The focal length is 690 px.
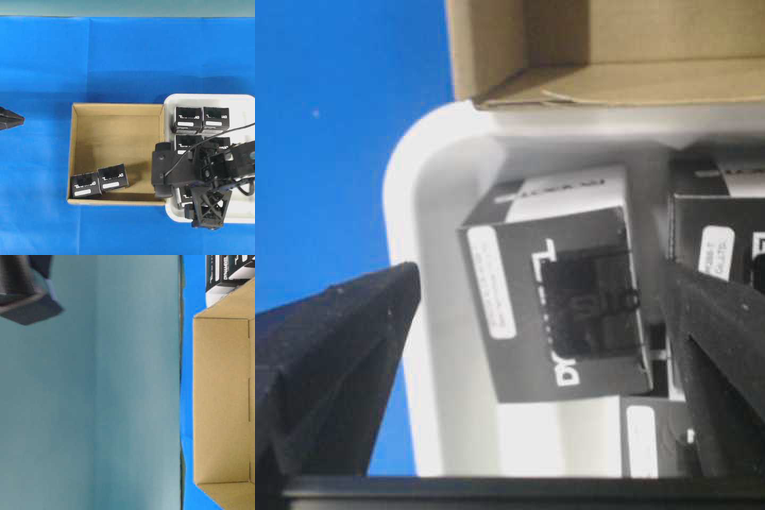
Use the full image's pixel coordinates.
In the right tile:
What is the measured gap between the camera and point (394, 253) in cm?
22.5

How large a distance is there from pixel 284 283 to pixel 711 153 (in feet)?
0.559

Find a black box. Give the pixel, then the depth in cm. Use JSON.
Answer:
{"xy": [560, 299], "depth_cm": 20.0}

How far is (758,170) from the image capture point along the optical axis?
203 mm

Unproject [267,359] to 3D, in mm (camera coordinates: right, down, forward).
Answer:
(-33, 14, 94)

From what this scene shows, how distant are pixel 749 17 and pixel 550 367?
0.425 ft

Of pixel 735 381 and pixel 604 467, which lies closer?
pixel 735 381

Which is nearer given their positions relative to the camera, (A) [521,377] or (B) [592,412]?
(A) [521,377]

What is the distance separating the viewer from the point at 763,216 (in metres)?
0.183

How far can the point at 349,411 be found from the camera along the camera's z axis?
12.4cm

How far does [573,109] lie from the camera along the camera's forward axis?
0.619 feet

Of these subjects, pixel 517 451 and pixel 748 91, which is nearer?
pixel 748 91

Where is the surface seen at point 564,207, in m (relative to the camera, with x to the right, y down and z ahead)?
(0.016, -0.013, 0.197)

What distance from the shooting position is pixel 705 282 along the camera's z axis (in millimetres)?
134

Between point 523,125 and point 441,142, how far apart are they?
0.027 m

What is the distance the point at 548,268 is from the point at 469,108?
0.051 meters

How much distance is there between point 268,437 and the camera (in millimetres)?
86

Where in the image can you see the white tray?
(422, 320)

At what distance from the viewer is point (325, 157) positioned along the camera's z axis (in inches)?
10.11
